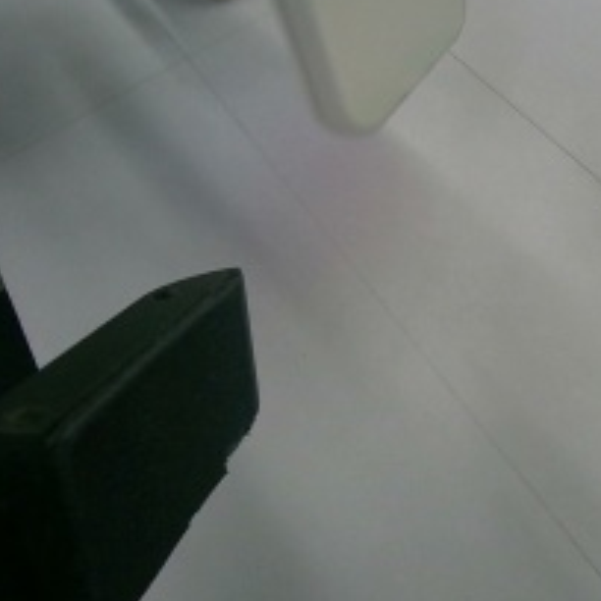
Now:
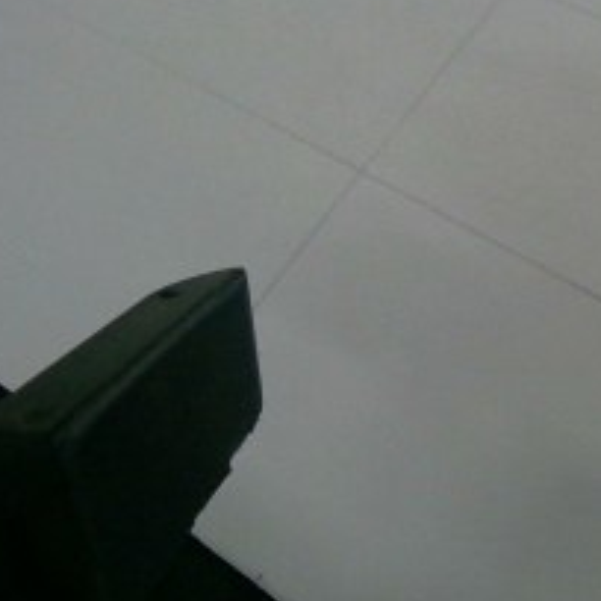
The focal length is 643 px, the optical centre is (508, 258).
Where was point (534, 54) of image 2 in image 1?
out of view
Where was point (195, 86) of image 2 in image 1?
[479, 425]
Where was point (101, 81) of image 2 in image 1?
[384, 379]
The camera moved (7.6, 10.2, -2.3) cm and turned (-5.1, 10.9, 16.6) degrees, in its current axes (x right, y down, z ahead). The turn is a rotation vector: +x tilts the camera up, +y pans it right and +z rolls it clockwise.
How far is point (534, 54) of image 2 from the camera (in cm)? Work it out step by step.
In image 1: out of view, so can't triangulate
Estimated depth ≈ 22.2 cm
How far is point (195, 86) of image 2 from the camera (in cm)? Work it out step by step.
In image 1: (479, 425)
Lens distortion: small
Without the rotation = (479, 425) rotated by (5.1, -10.9, -16.6) degrees = (399, 387)
Parallax in y = 387 - 86 = 301 px
Pixels from centre = 387 - 258 = 129 px
Depth = (focal length * move down - pixels from centre * move ahead) / parallax = (643 * 10.2 - 129 * (-2.3)) / 301 = (6558.6 - (-296.7)) / 301 = 6855.3 / 301 = 22.8 cm
